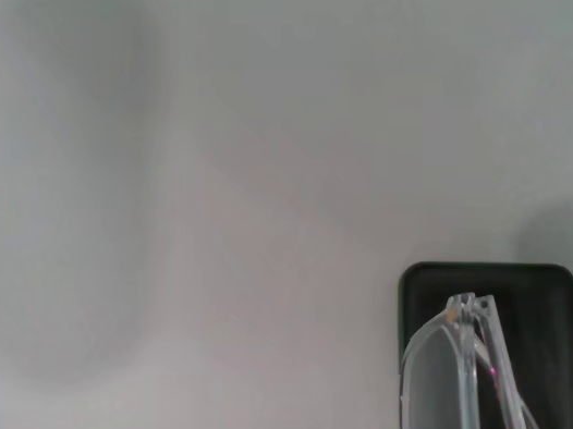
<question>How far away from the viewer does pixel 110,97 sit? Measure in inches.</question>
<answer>Around 11.8 in.</answer>
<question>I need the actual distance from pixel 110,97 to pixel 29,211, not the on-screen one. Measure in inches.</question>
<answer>About 2.4 in, straight-line.</answer>
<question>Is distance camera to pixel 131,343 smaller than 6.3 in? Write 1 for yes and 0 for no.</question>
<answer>0</answer>
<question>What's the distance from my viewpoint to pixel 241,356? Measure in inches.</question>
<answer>It's roughly 10.8 in from the lens.</answer>
